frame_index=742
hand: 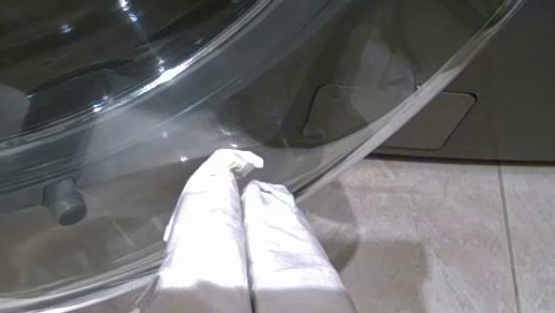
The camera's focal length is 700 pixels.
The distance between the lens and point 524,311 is 785 mm.
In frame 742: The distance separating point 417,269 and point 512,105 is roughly 197 mm.
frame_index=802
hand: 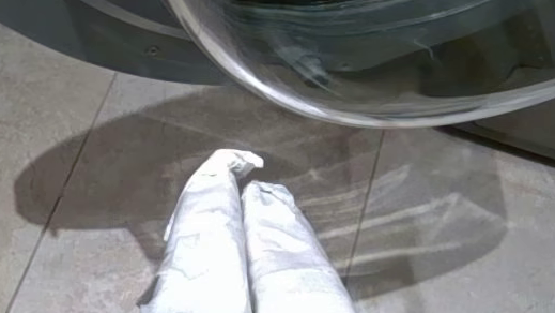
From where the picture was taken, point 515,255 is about 822 mm away.
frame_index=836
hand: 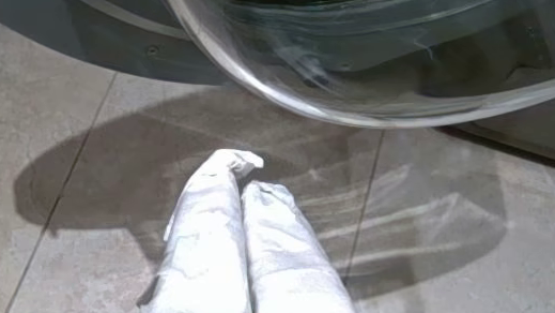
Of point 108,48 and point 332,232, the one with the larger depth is point 332,232.
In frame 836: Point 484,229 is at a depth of 833 mm.
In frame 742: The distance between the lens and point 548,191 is 865 mm.
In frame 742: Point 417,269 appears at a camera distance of 792 mm.
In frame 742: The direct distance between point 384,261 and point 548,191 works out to 222 mm.
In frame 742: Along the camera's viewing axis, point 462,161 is 855 mm out.
